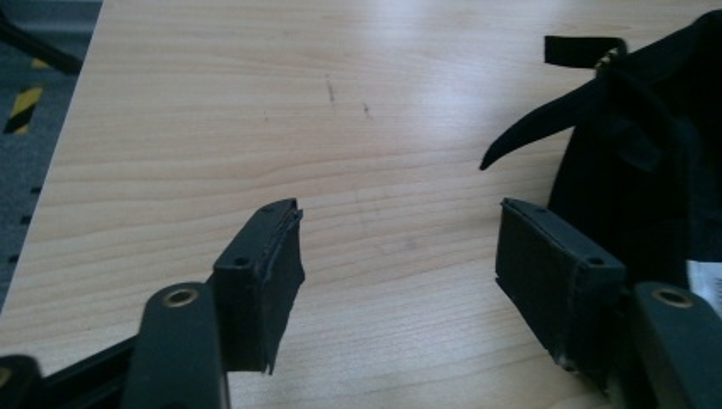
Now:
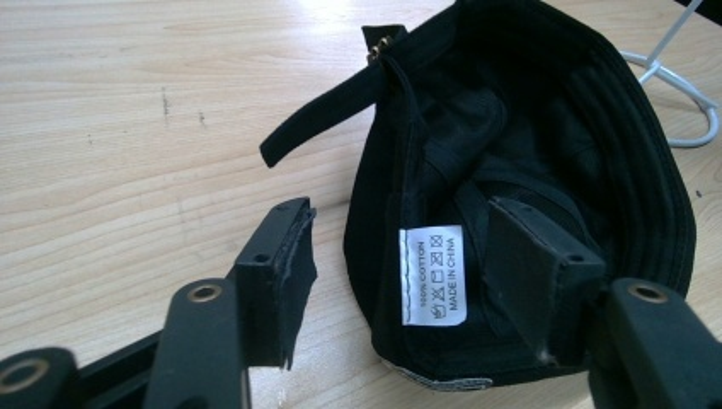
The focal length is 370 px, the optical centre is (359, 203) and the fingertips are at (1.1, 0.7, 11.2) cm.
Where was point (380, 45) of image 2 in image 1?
[608, 57]
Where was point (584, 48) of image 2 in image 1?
out of view
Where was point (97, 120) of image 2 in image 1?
[271, 98]
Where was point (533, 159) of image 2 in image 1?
out of view
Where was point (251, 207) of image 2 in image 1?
[424, 206]
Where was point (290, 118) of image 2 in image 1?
[511, 127]
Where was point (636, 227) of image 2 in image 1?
out of view
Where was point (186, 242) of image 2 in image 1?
[366, 233]
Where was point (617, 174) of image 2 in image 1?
out of view
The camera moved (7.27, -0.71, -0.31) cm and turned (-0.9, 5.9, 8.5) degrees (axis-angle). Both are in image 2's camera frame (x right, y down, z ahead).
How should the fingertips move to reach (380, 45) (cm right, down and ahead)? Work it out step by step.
In image 1: (608, 57)
Lens distortion: small
Without the rotation = (608, 57) rotated by (0.9, -5.9, -8.5) degrees = (535, 28)
Disparity in x = 535 − 380 = 155 px
Pixels from centre = 535 − 359 = 176 px
Depth = (focal length × move right − pixels from centre × move ahead) ÷ disparity = (370 × 7.27 − 176 × (-0.31)) ÷ 155 = (2689.9 − (-54.56)) ÷ 155 = 2744.46 ÷ 155 = 17.7 cm
Right of the camera = (x − centre x) × depth ÷ focal length = (380 − 359) × 17.7 ÷ 370 = 1.0 cm
Down from the camera = (y − centre y) × depth ÷ focal length = (45 − 203) × 17.7 ÷ 370 = -7.6 cm
Offset = (right, down, depth) − fingertips = (1.0, -7.6, 17.7) − (1.1, 0.7, 11.2) = (-0.1, -8.3, 6.5) cm
Would the fingertips close on that exact spot? no
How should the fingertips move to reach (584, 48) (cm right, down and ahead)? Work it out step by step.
In image 1: out of view, so can't triangulate
Depth by eye ≈ 20.1 cm
Right of the camera ≈ 12.4 cm
Down from the camera ≈ -8.5 cm
Offset = (right, down, depth) − fingertips = (12.4, -8.5, 20.1) − (1.1, 0.7, 11.2) = (11.3, -9.2, 8.9) cm
Would the fingertips close on that exact spot? no
